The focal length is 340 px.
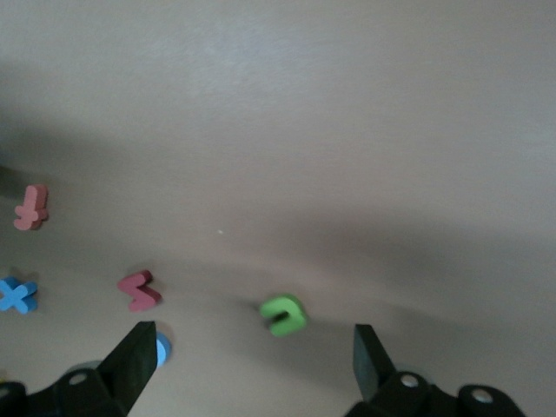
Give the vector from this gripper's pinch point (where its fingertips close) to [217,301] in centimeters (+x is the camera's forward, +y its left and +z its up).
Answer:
(6.4, 3.2, -0.3)

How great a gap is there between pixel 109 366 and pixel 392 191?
0.543ft

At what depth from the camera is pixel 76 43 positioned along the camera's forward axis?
0.210 meters

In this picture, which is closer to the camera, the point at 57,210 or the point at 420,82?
the point at 420,82

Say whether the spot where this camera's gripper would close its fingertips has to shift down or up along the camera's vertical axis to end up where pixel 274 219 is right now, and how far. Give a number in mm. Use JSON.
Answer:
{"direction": "up", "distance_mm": 54}

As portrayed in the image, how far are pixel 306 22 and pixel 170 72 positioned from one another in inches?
3.41

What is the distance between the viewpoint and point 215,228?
0.718 ft

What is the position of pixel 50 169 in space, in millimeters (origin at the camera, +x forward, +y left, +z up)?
(227, 156, 27)

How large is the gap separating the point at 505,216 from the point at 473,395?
134 mm

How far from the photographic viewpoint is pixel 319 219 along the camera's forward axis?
0.687 feet

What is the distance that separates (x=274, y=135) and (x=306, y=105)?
0.025 m

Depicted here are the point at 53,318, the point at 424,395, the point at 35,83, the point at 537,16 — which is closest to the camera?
the point at 424,395

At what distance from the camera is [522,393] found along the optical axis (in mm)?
211

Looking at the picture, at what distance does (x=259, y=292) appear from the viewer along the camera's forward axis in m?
0.222

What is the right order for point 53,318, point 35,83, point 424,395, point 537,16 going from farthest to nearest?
point 53,318, point 35,83, point 537,16, point 424,395

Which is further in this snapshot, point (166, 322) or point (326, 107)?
point (166, 322)

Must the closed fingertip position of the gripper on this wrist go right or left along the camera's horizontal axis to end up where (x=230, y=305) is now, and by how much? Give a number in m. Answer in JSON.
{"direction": "left", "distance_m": 0.023}

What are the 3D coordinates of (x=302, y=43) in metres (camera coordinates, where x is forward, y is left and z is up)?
(0.193, -0.013, 0.096)

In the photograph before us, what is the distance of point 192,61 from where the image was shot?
20.3 centimetres

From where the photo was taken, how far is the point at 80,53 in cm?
21.1

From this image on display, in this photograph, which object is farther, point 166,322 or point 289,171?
point 166,322

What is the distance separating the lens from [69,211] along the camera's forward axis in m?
0.230

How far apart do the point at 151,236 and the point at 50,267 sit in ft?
0.273

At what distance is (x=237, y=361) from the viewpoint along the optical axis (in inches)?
9.19

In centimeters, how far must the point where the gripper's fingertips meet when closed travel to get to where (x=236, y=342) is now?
7.7

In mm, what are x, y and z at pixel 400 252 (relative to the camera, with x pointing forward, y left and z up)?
(206, -74, -26)

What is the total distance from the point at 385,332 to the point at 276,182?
0.119 meters
